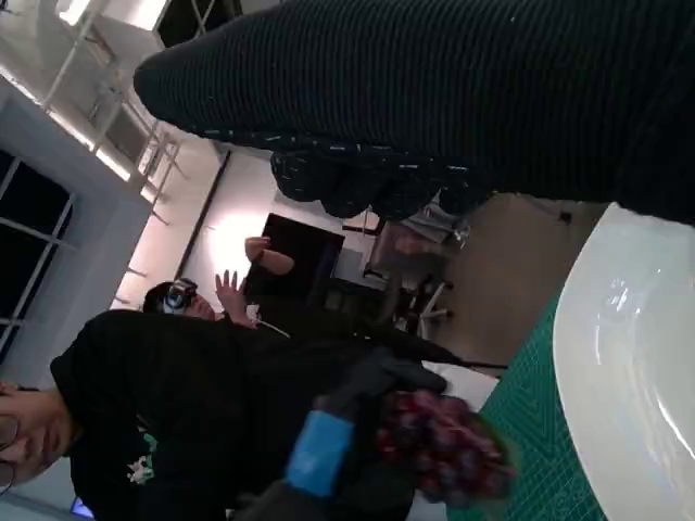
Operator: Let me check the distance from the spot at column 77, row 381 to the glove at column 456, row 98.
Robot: approximately 0.734 m
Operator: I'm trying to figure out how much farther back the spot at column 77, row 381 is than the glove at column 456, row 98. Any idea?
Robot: approximately 0.570 m
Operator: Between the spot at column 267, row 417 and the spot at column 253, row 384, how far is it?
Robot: approximately 0.053 m
